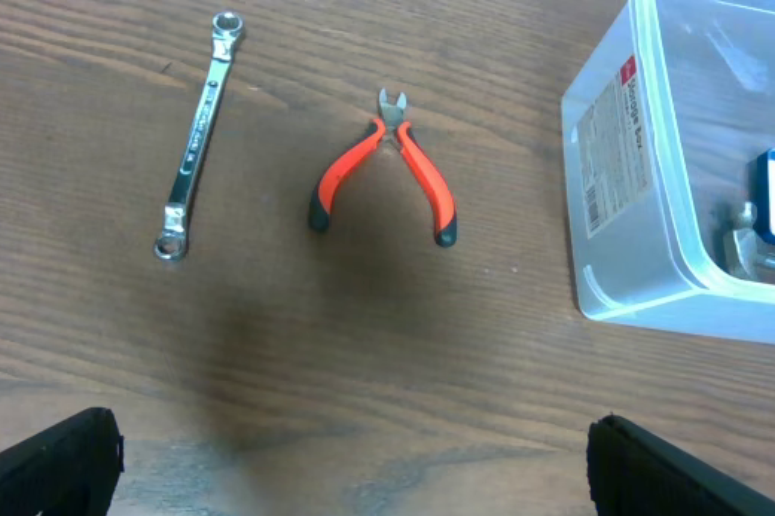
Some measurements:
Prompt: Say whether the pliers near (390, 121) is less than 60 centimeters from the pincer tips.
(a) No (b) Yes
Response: b

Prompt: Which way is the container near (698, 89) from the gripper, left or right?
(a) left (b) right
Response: b

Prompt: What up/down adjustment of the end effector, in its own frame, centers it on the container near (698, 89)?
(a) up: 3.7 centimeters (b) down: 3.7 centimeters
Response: a

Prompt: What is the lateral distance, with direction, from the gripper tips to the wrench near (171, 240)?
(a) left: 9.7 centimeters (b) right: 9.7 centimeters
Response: a

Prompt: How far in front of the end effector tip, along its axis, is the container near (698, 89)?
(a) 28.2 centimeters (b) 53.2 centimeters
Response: a

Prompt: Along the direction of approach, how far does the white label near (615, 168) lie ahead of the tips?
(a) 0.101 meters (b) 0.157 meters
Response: b

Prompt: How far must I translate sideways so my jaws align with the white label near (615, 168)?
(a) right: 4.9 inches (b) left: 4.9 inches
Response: a

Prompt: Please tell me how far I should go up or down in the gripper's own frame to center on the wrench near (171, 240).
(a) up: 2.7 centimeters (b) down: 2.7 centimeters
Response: b

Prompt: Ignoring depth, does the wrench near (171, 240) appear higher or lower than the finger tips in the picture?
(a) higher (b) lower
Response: a

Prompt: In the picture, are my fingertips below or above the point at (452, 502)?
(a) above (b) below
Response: a

